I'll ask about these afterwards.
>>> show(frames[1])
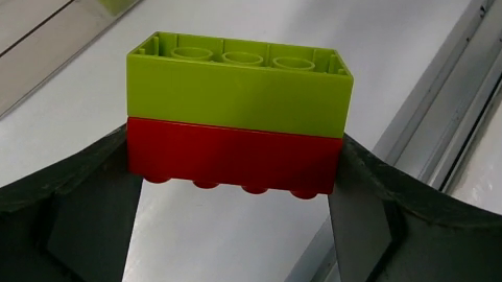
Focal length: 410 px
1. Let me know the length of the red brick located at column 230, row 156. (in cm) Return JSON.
{"value_cm": 6.3}
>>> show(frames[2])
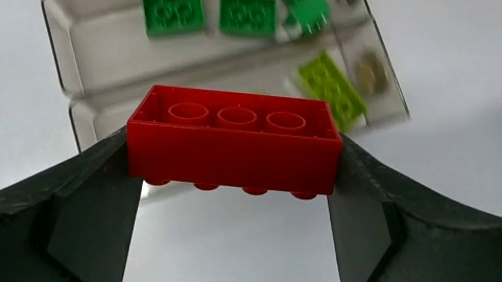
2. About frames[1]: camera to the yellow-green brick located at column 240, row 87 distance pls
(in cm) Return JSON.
{"value_cm": 11.6}
